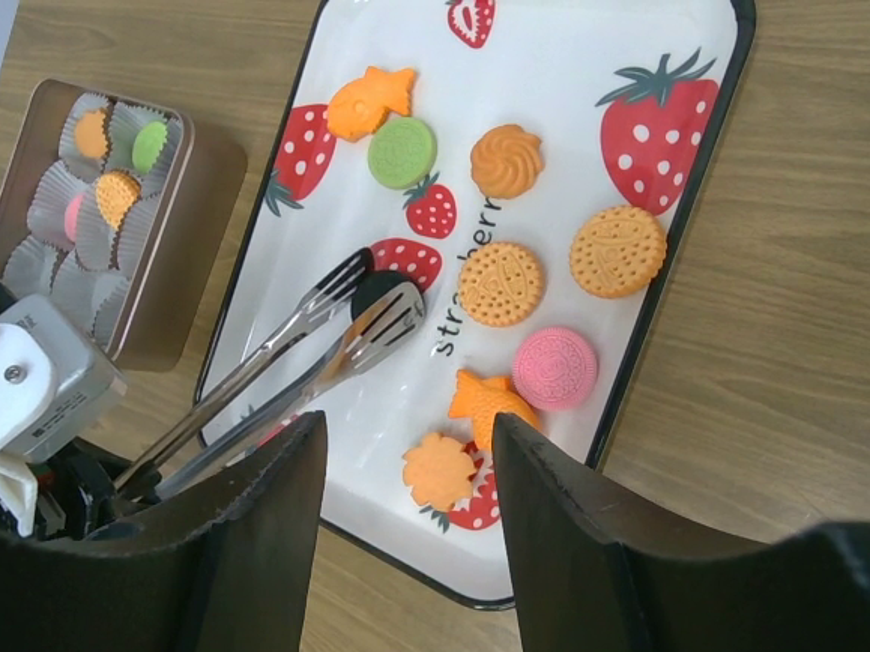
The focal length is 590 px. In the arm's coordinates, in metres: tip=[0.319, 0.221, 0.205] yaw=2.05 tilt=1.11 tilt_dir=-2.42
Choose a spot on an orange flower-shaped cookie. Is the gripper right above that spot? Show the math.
Orange flower-shaped cookie: pixel (439, 469)
Where the gripper would land: (558, 446)
Error right in the image ≈ -0.061 m
Error up in the image ≈ -0.012 m
Image right, in the arm's axes = (cos(yaw), sin(yaw)) = (cos(2.05), sin(2.05)) = (-0.461, 0.887)
Image up, in the arm's axes = (-sin(yaw), cos(yaw)) = (-0.887, -0.461)
Move = error right · image right + error up · image up = -0.061 · (-0.461, 0.887) + (-0.012) · (-0.887, -0.461) = (0.039, -0.049) m
New position = tip + move = (0.319, 0.221) + (0.039, -0.049) = (0.358, 0.172) m
Distance to move = √(0.039² + (-0.049)²) = 0.063 m
Lined up (within 0.02 m)? 0.063 ≥ 0.02, so no
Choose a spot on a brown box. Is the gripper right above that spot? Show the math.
Brown box: pixel (202, 187)
Where the gripper would land: (558, 446)
Error right in the image ≈ -0.220 m
Error up in the image ≈ 0.177 m
Image right, in the arm's axes = (cos(yaw), sin(yaw)) = (cos(2.05), sin(2.05)) = (-0.461, 0.887)
Image up, in the arm's axes = (-sin(yaw), cos(yaw)) = (-0.887, -0.461)
Move = error right · image right + error up · image up = -0.220 · (-0.461, 0.887) + 0.177 · (-0.887, -0.461) = (-0.056, -0.277) m
New position = tip + move = (0.319, 0.221) + (-0.056, -0.277) = (0.263, -0.056) m
Distance to move = √((-0.056)² + (-0.277)²) = 0.283 m
Lined up (within 0.02 m)? 0.283 ≥ 0.02, so no
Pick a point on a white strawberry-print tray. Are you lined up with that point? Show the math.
White strawberry-print tray: pixel (532, 63)
Where the gripper would land: (558, 446)
Error right in the image ≈ 0.000 m
Error up in the image ≈ 0.215 m
Image right, in the arm's axes = (cos(yaw), sin(yaw)) = (cos(2.05), sin(2.05)) = (-0.461, 0.887)
Image up, in the arm's axes = (-sin(yaw), cos(yaw)) = (-0.887, -0.461)
Move = error right · image right + error up · image up = 0.000 · (-0.461, 0.887) + 0.215 · (-0.887, -0.461) = (-0.191, -0.099) m
New position = tip + move = (0.319, 0.221) + (-0.191, -0.099) = (0.128, 0.122) m
Distance to move = √((-0.191)² + (-0.099)²) = 0.215 m
Lined up (within 0.02 m)? 0.215 ≥ 0.02, so no
